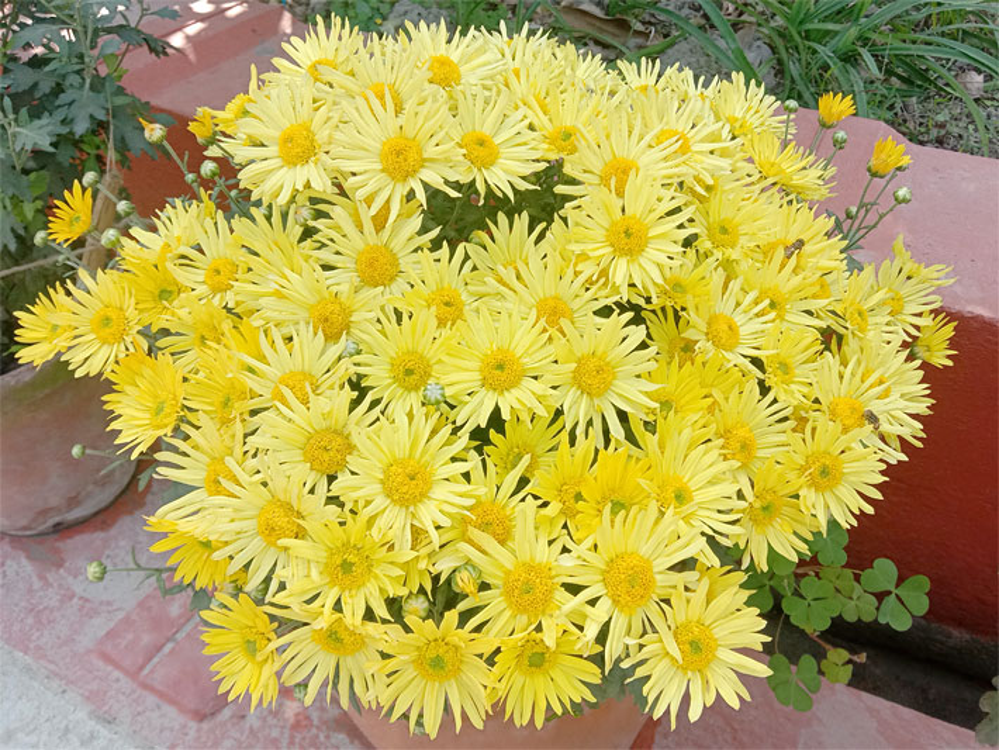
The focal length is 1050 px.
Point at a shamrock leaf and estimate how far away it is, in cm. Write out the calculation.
Pixel: (812, 605)
Edge pixels: (791, 618), (835, 591)
Size in the image = sqrt((835 - 791)**2 + (618 - 591)**2) = 52 px
Actual size ~ 2.3 cm
Depth = focal length * actual size / size in the image = 1050 * 2.3 / 52 = 46.4 cm
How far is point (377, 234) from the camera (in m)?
0.35
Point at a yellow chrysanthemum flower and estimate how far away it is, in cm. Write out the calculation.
Pixel: (700, 652)
Edge pixels: (650, 712), (745, 591)
Size in the image = sqrt((745 - 650)**2 + (712 - 591)**2) = 154 px
Actual size ~ 4.5 cm
Depth = focal length * actual size / size in the image = 1050 * 4.5 / 154 = 30.7 cm
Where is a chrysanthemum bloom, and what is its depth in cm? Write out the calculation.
Pixel: (435, 673)
Edge pixels: (410, 731), (456, 611)
Size in the image = sqrt((456 - 410)**2 + (731 - 611)**2) = 129 px
Actual size ~ 3.8 cm
Depth = focal length * actual size / size in the image = 1050 * 3.8 / 129 = 30.9 cm
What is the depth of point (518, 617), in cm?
30.7
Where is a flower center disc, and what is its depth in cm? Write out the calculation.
Pixel: (629, 581)
Edge pixels: (629, 552), (629, 614)
Size in the image = 614 - 552 = 62 px
Actual size ~ 1.8 cm
Depth = focal length * actual size / size in the image = 1050 * 1.8 / 62 = 30.5 cm
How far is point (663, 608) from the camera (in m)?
0.31
